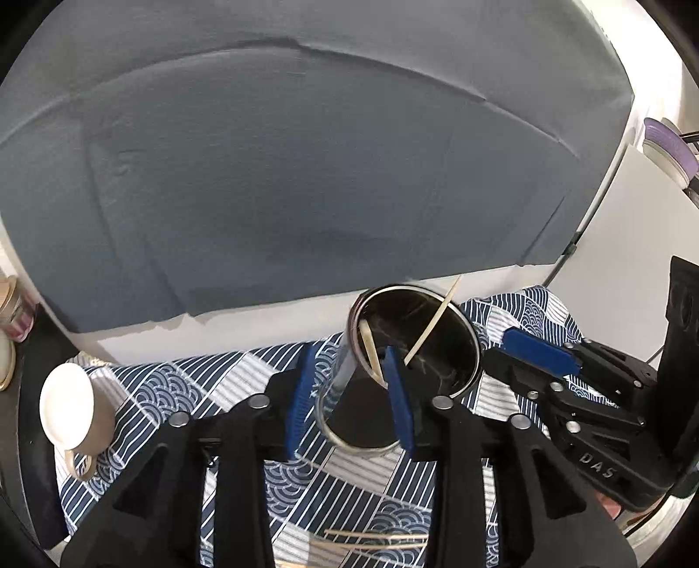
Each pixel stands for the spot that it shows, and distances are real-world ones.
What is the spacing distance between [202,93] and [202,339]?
0.33 metres

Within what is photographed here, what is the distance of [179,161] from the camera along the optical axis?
7.12 inches

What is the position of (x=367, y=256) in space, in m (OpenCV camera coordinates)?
(0.025, -0.038, 0.358)

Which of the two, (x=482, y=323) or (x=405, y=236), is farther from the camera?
(x=482, y=323)

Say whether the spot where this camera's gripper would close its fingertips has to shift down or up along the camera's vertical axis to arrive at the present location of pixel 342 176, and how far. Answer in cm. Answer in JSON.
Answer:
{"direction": "up", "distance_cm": 14.2}

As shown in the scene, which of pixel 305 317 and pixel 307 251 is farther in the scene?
pixel 305 317

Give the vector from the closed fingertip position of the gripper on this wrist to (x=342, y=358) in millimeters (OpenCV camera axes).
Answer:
(-4, 17, 55)

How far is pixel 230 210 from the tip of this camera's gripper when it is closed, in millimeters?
190

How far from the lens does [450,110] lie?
0.23 meters

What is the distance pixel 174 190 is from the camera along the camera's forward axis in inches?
7.77

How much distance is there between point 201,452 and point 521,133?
437 millimetres

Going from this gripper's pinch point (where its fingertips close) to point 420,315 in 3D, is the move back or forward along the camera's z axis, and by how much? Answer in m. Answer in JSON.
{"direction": "forward", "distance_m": 0.091}

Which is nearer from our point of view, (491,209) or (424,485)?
(424,485)

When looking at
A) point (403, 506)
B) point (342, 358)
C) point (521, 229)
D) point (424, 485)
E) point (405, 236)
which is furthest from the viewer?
point (521, 229)

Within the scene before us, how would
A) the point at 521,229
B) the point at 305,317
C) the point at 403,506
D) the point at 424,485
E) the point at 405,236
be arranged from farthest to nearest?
the point at 521,229 > the point at 305,317 > the point at 405,236 > the point at 424,485 > the point at 403,506

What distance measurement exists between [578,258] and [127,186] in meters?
1.03

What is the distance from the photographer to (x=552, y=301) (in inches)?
19.37

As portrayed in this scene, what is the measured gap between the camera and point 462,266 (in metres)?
0.47

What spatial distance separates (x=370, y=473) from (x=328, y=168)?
31.9 cm

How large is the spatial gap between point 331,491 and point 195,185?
0.33 meters

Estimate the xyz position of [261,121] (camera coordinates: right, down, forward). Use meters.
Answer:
(-0.072, -0.135, 0.185)

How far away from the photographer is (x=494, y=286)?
1.839 ft

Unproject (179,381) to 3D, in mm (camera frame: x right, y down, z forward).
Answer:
(-201, 115, 260)

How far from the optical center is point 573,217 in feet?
1.65

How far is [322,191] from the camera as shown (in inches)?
10.20

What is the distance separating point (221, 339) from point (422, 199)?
1.110 ft

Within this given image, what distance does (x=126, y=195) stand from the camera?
0.18 meters
